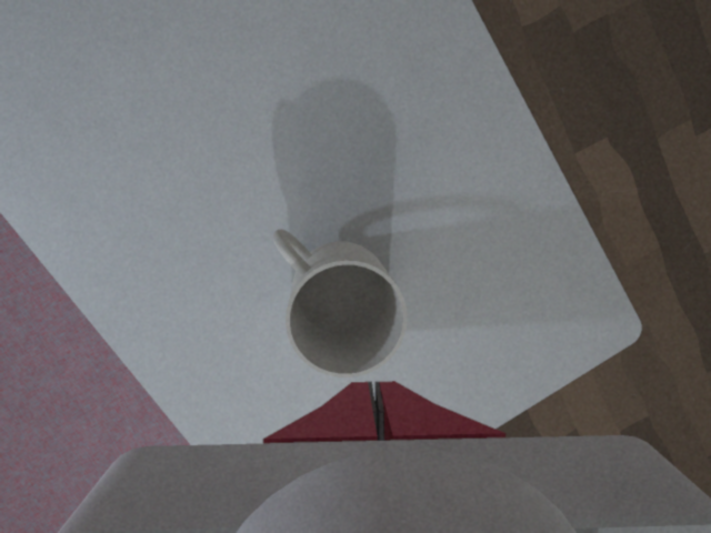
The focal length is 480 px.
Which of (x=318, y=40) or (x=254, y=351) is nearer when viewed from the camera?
(x=318, y=40)

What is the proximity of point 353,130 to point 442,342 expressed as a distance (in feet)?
0.710

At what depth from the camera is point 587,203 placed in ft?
1.481

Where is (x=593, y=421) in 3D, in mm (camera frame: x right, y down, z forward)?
(247, 160, 497)

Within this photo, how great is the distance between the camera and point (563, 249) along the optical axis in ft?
1.501

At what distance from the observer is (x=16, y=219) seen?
16.29 inches

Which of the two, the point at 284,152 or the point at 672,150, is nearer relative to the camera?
the point at 284,152

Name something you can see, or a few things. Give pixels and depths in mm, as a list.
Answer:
- mug (341, 308): 447 mm

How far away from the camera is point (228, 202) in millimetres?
425

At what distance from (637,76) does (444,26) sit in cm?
18.2

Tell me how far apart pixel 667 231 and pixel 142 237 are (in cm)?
49.1

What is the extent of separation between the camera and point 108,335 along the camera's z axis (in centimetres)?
43.9

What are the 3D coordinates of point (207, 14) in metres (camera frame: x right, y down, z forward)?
(-0.122, -0.207, 0.395)

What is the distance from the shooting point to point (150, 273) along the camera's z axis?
1.416ft

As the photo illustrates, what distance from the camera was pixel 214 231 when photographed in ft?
1.407

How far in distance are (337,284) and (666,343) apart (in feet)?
1.115

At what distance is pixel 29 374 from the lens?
4.437 ft
